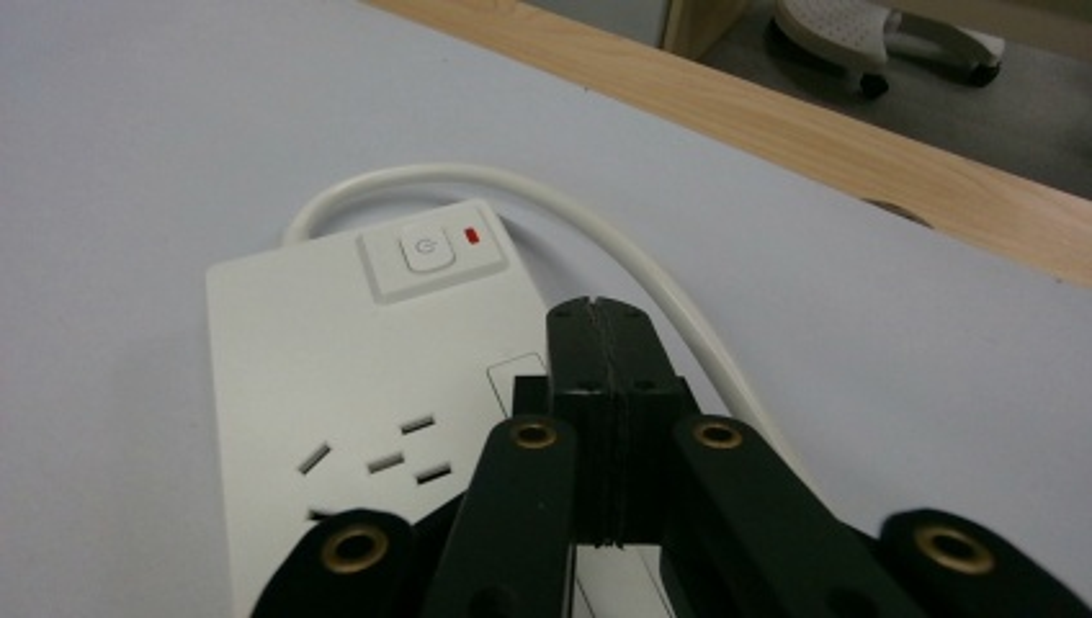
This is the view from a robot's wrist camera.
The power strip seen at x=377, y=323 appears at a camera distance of 14.6 centimeters.
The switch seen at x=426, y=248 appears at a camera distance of 16.0 centimeters.
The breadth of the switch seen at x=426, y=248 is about 1.2 centimeters.
